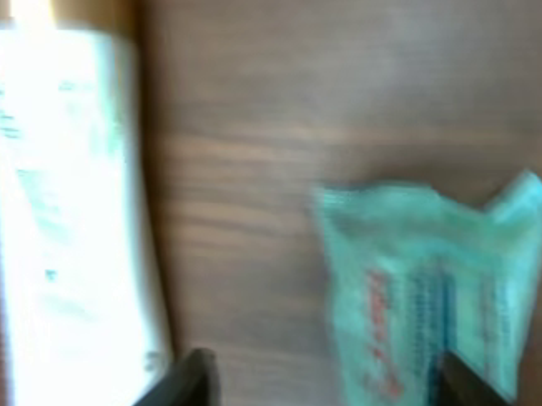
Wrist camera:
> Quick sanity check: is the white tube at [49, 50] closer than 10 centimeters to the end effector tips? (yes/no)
No.
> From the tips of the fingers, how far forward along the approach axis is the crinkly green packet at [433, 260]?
0.083 meters.
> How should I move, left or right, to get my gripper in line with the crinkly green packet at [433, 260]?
Right.
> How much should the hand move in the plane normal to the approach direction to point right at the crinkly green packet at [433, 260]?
Right 0.038 meters, then down 0.029 meters.
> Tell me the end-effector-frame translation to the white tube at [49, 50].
Left 0.088 meters, then up 0.037 meters, then forward 0.103 meters.
